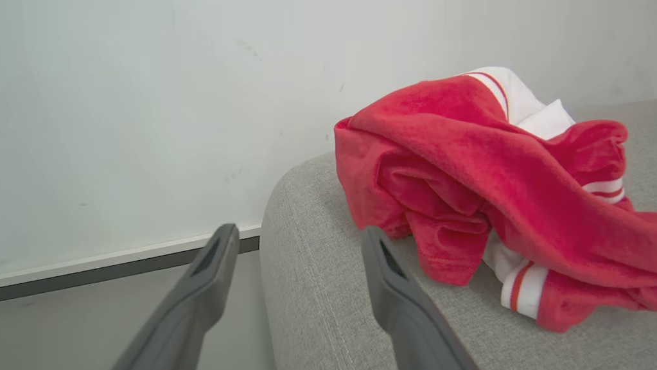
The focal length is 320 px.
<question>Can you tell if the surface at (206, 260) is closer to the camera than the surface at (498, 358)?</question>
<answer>yep</answer>
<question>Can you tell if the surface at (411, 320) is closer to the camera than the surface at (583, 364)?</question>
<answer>yep</answer>
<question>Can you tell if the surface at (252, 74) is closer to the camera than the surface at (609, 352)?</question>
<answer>nope</answer>
